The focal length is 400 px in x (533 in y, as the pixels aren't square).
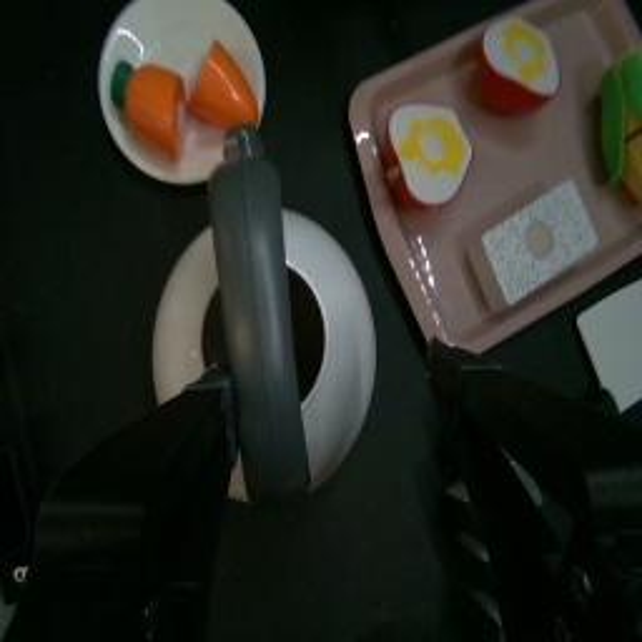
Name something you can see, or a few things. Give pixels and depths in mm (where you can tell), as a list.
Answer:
- white kettle [339, 302]
- white plate [156, 156]: 295 mm
- grey handle [262, 327]

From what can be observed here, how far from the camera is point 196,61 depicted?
12.23 inches

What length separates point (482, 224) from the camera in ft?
1.056

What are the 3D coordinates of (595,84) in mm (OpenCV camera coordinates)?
(247, -161, 350)

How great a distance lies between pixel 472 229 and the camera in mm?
321

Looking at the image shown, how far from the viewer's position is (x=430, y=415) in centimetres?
29.9

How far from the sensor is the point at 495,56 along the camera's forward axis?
1.014 ft

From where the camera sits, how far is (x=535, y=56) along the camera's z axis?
0.312 metres

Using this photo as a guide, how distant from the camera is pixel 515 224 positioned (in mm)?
304

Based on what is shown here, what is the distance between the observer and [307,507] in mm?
286
